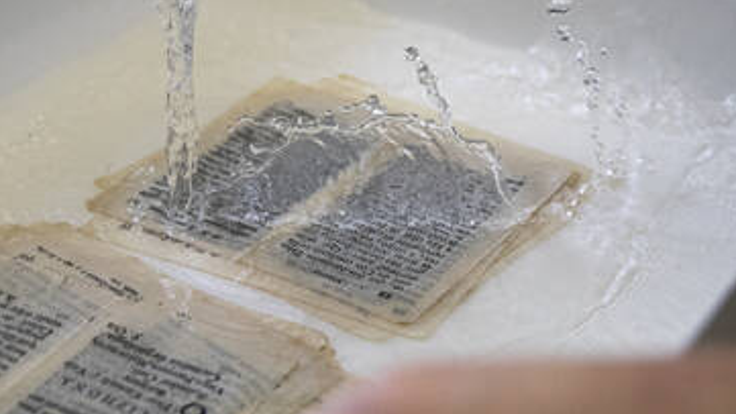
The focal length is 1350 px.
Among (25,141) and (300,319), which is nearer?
(300,319)

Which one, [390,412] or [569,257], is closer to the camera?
[390,412]

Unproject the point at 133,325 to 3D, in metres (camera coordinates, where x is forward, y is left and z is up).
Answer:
(0.54, 0.09, -0.05)

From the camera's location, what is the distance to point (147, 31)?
0.76m

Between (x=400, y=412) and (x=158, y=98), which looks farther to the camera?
(x=158, y=98)

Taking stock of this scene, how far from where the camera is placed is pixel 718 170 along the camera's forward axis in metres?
0.66

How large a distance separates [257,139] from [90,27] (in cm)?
13

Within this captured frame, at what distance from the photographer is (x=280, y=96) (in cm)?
71

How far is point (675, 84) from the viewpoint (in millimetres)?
717

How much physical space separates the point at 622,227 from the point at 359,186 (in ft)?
0.40

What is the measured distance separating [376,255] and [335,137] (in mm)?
104

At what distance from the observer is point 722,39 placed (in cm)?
72

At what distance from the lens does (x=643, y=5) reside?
73 centimetres

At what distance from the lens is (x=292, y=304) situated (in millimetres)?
560

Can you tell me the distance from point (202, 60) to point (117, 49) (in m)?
0.05

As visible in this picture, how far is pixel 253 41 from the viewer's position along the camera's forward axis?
765 mm

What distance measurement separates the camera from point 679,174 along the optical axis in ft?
2.15

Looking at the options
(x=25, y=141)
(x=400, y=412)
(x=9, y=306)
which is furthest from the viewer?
(x=25, y=141)

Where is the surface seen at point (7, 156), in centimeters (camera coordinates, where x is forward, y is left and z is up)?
(64, 18, 2)

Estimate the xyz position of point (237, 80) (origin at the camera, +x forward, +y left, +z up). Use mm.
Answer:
(730, 71, 69)

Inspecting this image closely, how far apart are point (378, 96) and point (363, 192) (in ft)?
0.30

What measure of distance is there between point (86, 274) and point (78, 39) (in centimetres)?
21

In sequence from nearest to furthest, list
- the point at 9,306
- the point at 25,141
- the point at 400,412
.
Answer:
the point at 400,412
the point at 9,306
the point at 25,141
